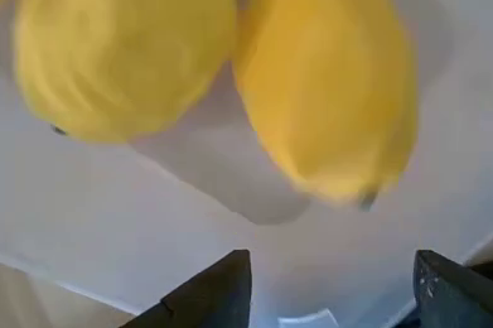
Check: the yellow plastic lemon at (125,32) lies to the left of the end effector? Yep.
